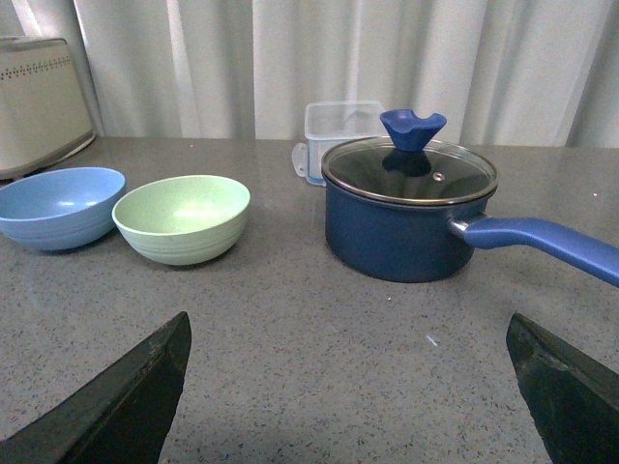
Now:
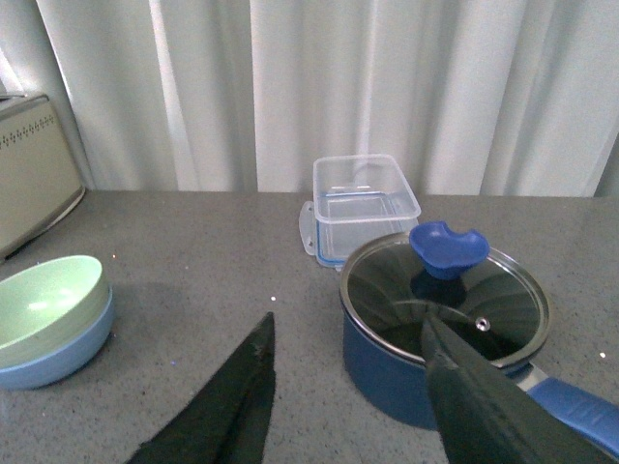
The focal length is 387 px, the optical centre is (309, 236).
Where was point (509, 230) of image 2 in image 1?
hidden
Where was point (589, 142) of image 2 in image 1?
[558, 93]
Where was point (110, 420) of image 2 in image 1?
[121, 274]
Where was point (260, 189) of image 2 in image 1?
[257, 137]
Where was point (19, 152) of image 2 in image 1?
[39, 83]
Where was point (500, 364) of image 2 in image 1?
[451, 201]
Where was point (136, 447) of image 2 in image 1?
[143, 289]
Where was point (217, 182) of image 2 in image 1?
[218, 131]
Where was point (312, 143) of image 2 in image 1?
[306, 92]
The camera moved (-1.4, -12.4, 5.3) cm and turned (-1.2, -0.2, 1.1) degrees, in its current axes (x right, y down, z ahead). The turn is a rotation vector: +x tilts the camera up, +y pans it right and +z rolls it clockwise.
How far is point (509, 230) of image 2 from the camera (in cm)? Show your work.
Same point in image 1: hidden, so can't triangulate
Depth by eye ≈ 58.0 cm
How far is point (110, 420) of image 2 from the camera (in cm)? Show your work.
Same point in image 1: (121, 274)
Lens distortion: small
Corrected for the turn = (121, 274) rotated by (1.2, 0.2, -1.1) degrees = (124, 269)
Parallax in y = 269 − 420 = -151 px
Pixels from centre = 269 − 236 = 33 px
Depth = (focal length × move down − pixels from centre × move ahead) / parallax = (387 × (-12.4) − 33 × 5.3) / (-151) = (-4798.8 − 174.9) / (-151) = -4973.7 / (-151) = 32.9 cm
